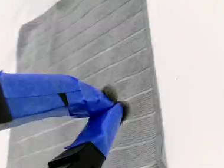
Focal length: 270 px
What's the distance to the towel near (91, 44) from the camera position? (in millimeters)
325 millimeters
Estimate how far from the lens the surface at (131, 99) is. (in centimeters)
26.4 centimeters
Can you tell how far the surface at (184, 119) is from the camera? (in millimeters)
222 millimeters
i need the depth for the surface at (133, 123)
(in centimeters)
25.6 centimeters
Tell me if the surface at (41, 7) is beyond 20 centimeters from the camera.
Yep
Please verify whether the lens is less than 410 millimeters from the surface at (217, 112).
Yep
